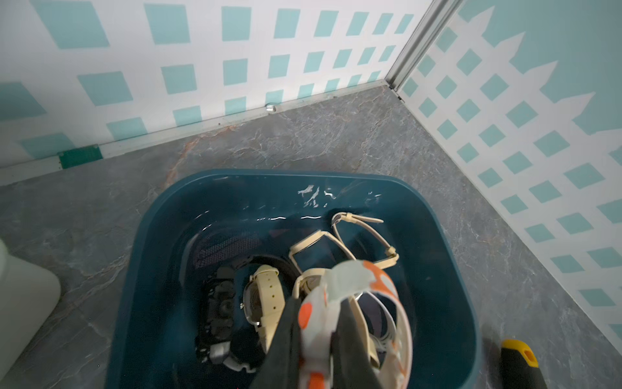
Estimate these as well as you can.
Input: Compute the norm of the vector from the watch at (340, 286) to the storage box at (437, 269).
Output: Approximately 19.3 cm.
Input: Please determine whether the watch at (340, 286) is closer to the camera than the storage box at (437, 269).
Output: Yes.
Input: camera to point (509, 117) longer than camera to point (77, 268)?
Output: Yes.
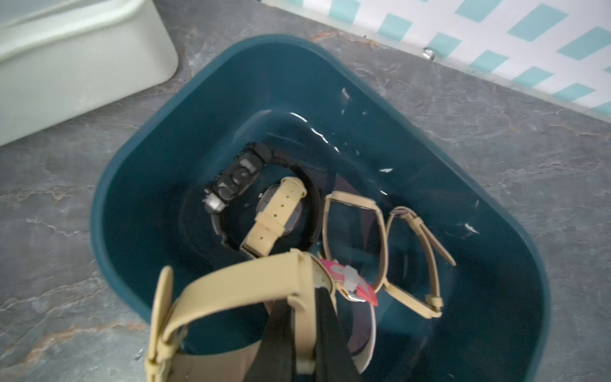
Input: Compute the norm of the vector from the unreadable pink tag at (365, 293) to the storage box at (149, 172).
Output: Approximately 15.1 cm.
Input: Please determine whether the unreadable pink tag at (365, 293) is closer to the camera than point (286, 32).
Output: Yes.
Input: camera to the storage box at (149, 172) longer than camera to point (307, 290)?
Output: Yes.
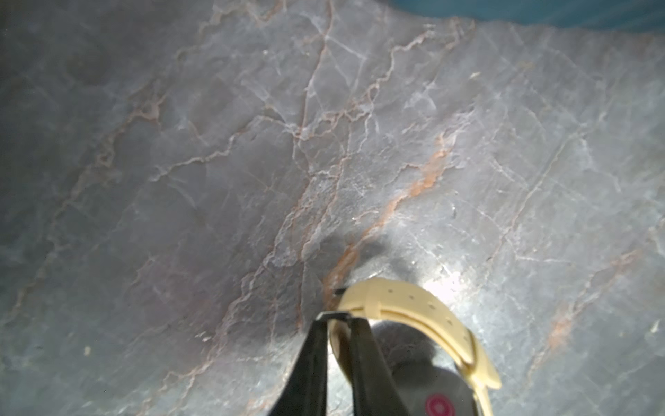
Input: Compute the norm of the vector from point (608, 357) to the tabletop at (251, 143).
Output: Approximately 19.8 cm.
Input: camera to point (104, 378) longer than camera to point (608, 357)?
Output: No.
